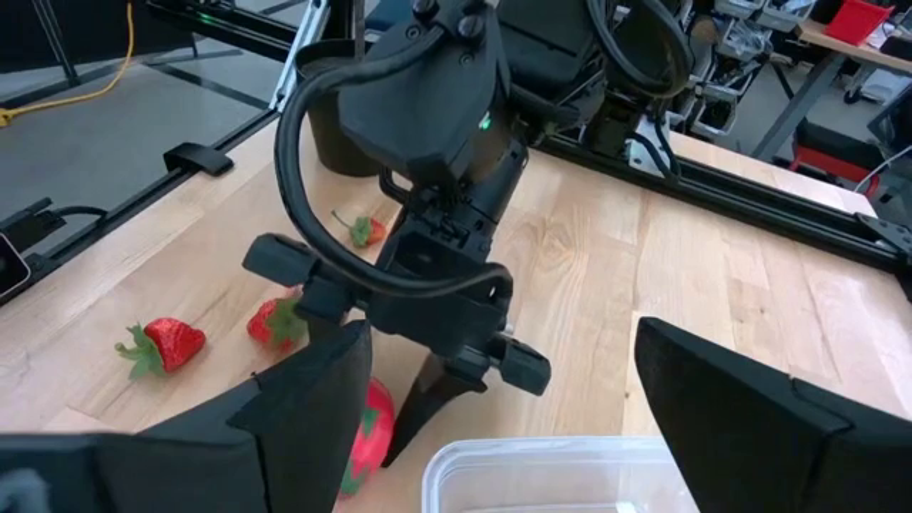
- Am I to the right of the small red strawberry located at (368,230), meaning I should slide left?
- yes
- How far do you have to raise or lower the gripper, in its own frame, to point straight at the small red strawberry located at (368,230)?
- Down by 0.060 m.
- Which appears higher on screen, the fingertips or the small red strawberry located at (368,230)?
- The small red strawberry located at (368,230).
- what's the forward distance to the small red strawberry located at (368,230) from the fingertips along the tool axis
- 0.280 m.
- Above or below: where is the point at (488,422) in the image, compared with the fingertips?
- Below.
